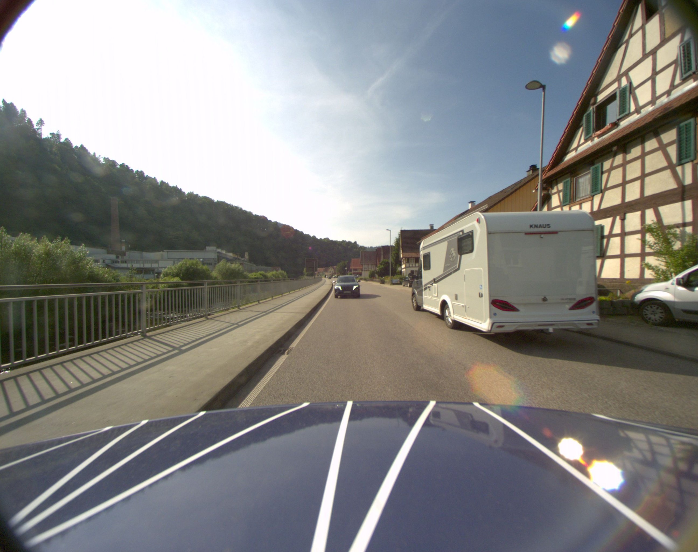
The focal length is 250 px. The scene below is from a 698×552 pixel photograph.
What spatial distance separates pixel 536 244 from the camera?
368 centimetres

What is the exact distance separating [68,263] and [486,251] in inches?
1745

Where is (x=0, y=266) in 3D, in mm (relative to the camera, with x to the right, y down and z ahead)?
(-34834, -1212, 24385)

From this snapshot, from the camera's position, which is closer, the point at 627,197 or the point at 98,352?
the point at 98,352

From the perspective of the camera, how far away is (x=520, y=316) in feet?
12.4

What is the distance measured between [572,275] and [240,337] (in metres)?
6.78

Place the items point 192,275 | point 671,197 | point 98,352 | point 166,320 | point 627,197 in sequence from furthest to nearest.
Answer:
point 192,275, point 627,197, point 671,197, point 166,320, point 98,352

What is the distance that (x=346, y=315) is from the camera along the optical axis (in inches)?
431

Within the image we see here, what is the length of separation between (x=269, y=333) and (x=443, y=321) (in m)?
4.86

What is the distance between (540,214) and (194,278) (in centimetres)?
6511

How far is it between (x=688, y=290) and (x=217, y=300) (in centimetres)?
1256

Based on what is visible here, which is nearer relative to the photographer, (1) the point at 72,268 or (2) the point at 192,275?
(1) the point at 72,268

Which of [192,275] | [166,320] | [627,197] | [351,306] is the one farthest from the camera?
[192,275]

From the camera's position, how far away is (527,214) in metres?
3.75

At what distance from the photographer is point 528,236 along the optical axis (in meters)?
3.70

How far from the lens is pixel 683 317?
538 cm

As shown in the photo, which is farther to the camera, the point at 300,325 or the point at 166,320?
the point at 300,325

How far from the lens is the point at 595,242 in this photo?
3718mm

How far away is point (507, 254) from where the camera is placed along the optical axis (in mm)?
4058

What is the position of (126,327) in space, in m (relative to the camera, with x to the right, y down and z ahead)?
(-4.61, 1.00, 5.04)

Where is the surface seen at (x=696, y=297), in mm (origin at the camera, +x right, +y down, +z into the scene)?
(7263, 403, 5148)

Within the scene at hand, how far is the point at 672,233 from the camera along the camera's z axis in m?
7.30

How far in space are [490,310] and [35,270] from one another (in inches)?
1699
